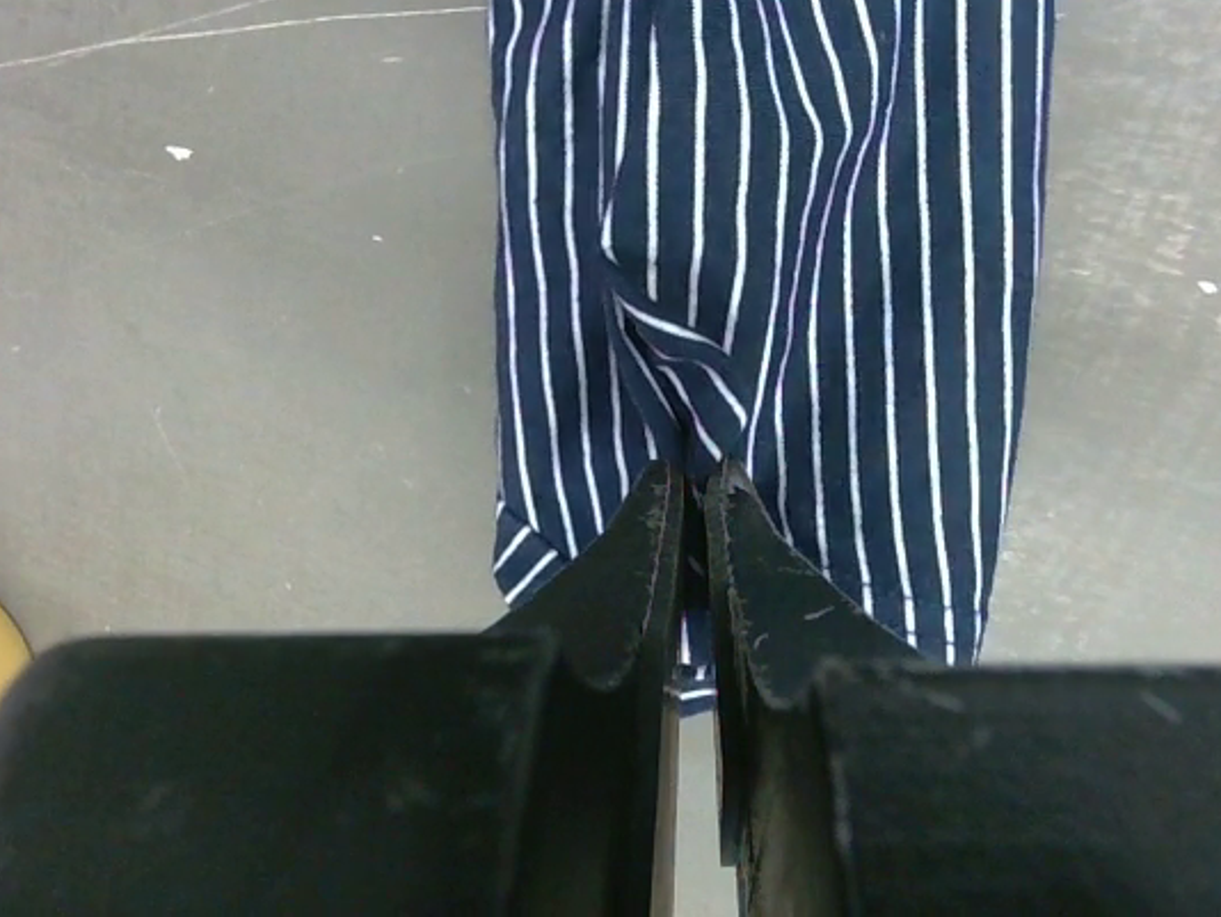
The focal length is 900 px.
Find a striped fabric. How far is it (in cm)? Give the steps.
Location: (773, 26)
Endpoints: (499, 235), (1039, 241)
Size in pixels = sqrt((1039 - 499)^2 + (241 - 235)^2) = 540 px
Physical size ≈ 9.9 cm
Distance from the camera = focal length * physical size / size in pixels = 900 * 9.9 / 540 = 16.5 cm
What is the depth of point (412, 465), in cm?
20.4
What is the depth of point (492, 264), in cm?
18.5
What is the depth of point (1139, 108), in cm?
14.7
